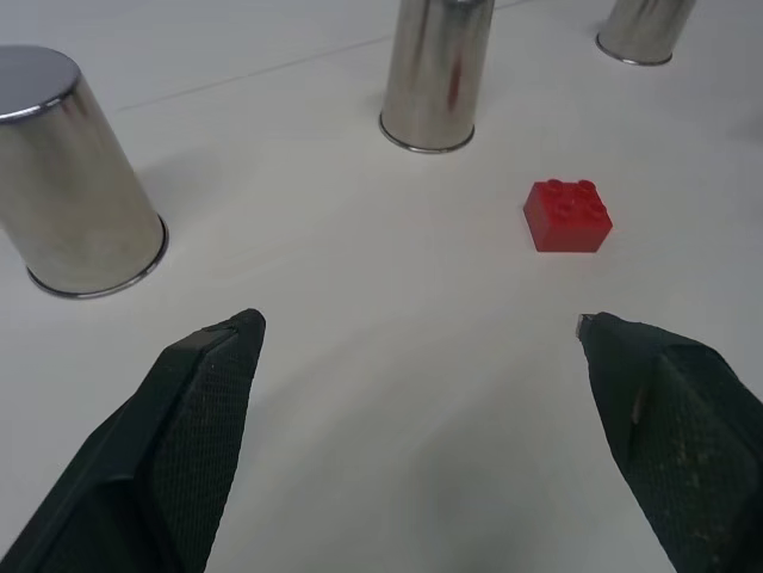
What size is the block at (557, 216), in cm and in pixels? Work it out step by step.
Real size ≈ 3.9 cm
Edge pixels: (525, 216), (608, 216)
Size in the image = 608 − 525 = 83 px
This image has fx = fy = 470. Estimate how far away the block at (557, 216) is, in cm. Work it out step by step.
Distance from the camera = focal length × real size / size in the image = 470 × 3.9 / 83 = 22.1 cm
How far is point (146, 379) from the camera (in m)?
0.07
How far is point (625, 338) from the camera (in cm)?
8.2
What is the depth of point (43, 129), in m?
0.15
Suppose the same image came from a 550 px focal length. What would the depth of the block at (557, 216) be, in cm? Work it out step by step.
Distance from the camera = focal length × real size / size in the image = 550 × 3.9 / 83 = 25.8 cm
